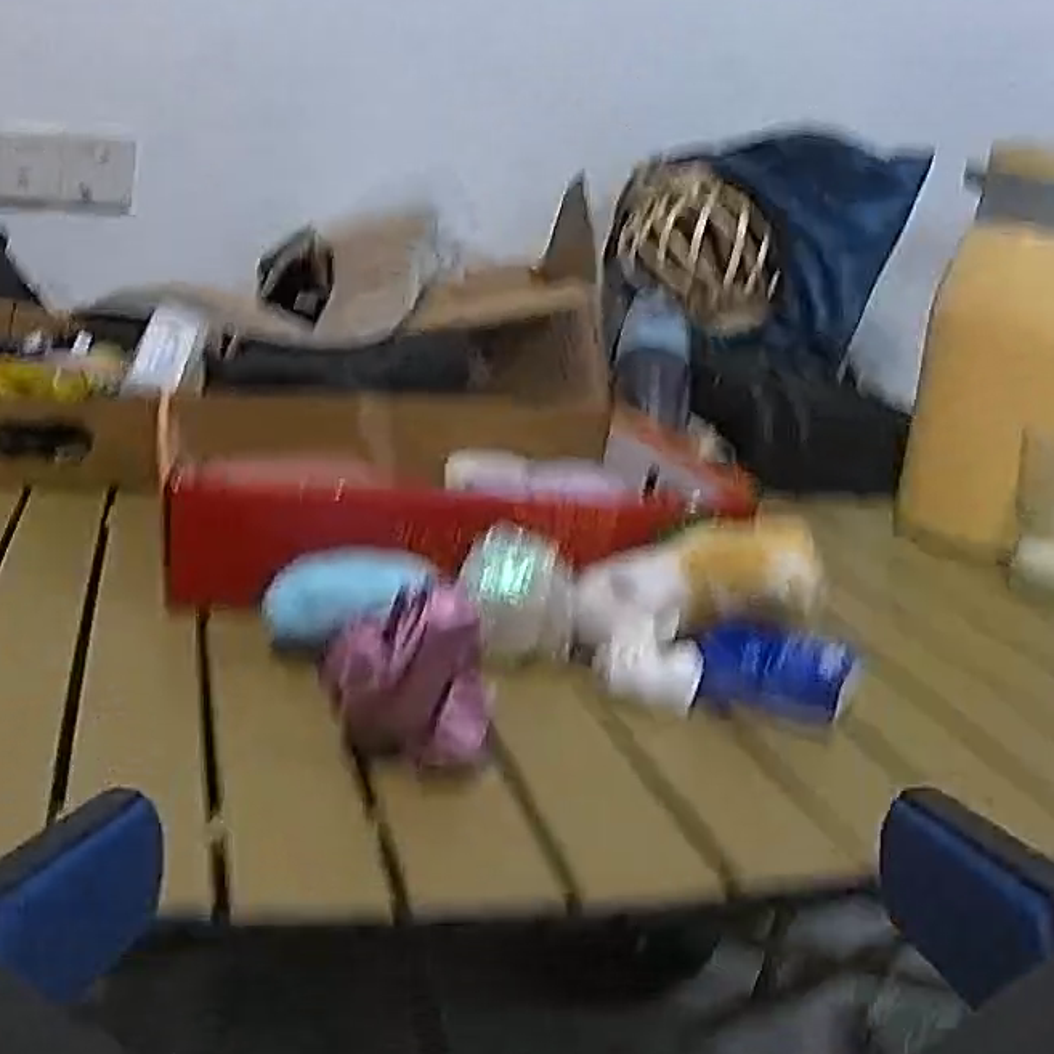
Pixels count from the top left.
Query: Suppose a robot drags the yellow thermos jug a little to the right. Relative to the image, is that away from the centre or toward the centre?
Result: away from the centre
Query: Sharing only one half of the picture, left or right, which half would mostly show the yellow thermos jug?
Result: right
